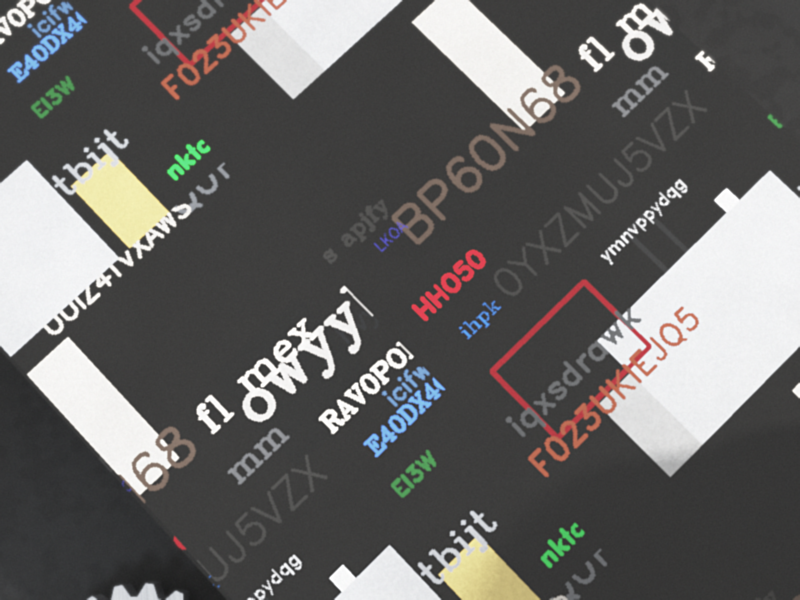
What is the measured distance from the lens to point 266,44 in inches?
10.39

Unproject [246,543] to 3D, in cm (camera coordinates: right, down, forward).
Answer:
(-3.3, 5.2, 24.4)

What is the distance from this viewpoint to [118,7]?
26.6 cm

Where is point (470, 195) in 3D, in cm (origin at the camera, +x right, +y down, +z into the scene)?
(1.6, -2.3, 25.7)

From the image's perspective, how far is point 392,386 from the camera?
9.84 inches

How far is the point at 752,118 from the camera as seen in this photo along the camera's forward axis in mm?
260

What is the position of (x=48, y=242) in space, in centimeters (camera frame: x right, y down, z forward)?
(-7.8, -1.3, 25.6)

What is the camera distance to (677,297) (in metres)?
0.253

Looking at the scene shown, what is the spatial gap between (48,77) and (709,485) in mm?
173

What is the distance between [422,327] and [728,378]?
0.067m

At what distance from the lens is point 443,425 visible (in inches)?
9.77

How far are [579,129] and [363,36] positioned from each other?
5.4 centimetres

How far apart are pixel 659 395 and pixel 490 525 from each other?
0.046 m

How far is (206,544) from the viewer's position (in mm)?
244

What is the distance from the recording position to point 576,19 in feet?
0.867

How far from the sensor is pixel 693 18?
29.6cm

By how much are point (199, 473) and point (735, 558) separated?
4.54 inches

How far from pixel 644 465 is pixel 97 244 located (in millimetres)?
129
